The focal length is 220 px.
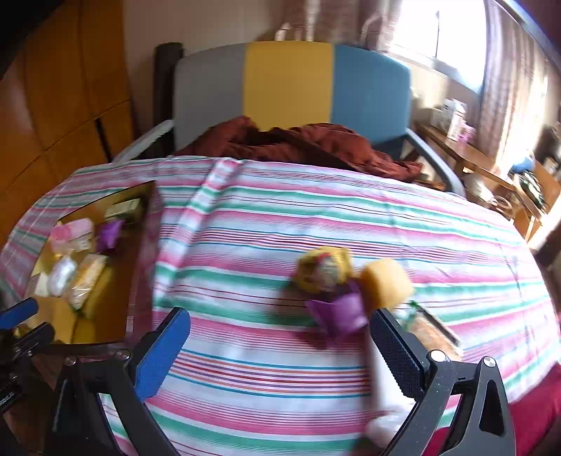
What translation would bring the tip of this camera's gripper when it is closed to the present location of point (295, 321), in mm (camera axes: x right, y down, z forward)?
(16, 44, 93)

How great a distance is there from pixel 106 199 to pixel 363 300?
0.447 m

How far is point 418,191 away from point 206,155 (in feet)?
1.839

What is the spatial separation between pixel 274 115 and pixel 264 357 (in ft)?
3.037

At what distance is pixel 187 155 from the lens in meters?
0.554

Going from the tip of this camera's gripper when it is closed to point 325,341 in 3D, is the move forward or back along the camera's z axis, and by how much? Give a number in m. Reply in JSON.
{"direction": "forward", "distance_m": 0.077}

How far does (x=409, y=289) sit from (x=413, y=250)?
0.113 meters

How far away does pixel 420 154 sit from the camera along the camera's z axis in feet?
2.282

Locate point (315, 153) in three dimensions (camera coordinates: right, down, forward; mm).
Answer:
(90, -233, 506)

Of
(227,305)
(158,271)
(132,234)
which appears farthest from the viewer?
(132,234)

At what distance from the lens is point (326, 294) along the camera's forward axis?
22.4cm

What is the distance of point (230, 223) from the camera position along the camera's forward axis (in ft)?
1.042

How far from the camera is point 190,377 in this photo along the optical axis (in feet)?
0.563

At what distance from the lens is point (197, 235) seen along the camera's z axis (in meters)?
0.315

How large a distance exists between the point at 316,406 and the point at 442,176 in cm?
76.5

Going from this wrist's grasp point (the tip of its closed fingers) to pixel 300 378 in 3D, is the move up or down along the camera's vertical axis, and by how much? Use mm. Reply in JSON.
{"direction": "down", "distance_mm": 91}

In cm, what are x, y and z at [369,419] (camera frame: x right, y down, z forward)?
(8.7, 16.9, 14.5)

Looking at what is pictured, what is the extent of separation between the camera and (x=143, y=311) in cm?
18.8

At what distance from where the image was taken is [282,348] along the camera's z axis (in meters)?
0.201

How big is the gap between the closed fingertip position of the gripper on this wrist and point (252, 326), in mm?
103

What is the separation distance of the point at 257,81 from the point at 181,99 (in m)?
0.392

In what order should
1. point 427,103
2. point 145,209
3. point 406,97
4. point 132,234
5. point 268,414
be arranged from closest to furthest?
point 268,414, point 132,234, point 145,209, point 406,97, point 427,103

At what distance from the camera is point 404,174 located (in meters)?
0.519

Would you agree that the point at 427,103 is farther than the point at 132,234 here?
Yes

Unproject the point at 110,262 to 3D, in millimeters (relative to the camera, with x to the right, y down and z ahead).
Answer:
(-266, 27, 264)

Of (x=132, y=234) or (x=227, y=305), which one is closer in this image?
(x=227, y=305)

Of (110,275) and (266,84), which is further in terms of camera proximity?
(266,84)
